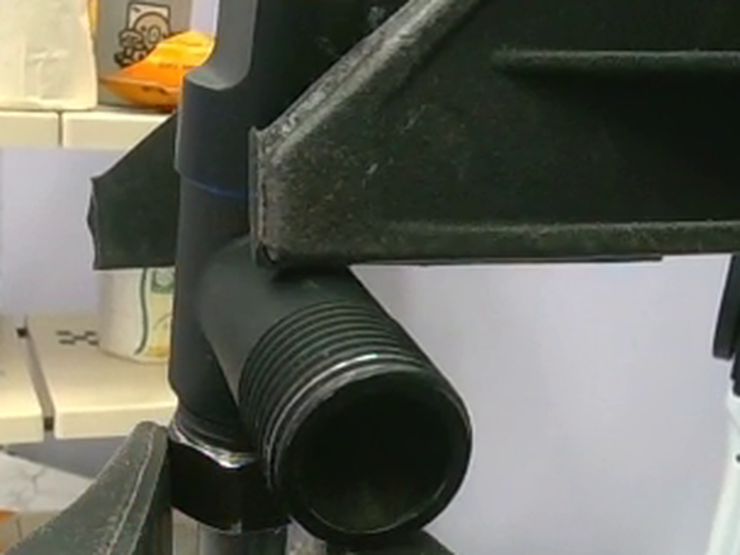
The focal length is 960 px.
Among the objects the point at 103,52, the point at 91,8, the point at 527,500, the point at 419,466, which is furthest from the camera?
the point at 527,500

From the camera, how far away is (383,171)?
4.42 inches

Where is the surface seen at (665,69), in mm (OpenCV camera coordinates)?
(37, -26, 126)

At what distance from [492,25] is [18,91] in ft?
1.713

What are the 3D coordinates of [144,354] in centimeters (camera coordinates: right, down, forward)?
(-18.4, 6.3, 76.6)

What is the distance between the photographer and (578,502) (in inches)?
35.89

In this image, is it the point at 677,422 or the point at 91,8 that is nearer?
the point at 91,8

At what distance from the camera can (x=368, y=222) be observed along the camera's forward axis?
112 mm

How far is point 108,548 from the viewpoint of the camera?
0.304ft

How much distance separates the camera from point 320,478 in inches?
3.88

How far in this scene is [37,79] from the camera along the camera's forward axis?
1.914ft

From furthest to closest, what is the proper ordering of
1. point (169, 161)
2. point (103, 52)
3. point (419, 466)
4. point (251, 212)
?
1. point (103, 52)
2. point (169, 161)
3. point (251, 212)
4. point (419, 466)

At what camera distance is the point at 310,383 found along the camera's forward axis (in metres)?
0.096

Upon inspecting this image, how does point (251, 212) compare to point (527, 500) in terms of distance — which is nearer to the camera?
point (251, 212)

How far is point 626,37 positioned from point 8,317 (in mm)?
793

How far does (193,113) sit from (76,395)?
589mm

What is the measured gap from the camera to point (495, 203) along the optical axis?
4.68 inches

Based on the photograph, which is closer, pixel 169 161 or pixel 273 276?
pixel 273 276

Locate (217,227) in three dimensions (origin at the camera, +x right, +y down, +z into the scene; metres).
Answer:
(-0.021, -0.007, 0.128)

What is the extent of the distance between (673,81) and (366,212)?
0.046 metres

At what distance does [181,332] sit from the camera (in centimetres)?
13.6

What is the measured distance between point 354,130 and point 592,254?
0.036m

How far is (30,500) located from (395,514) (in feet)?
3.127
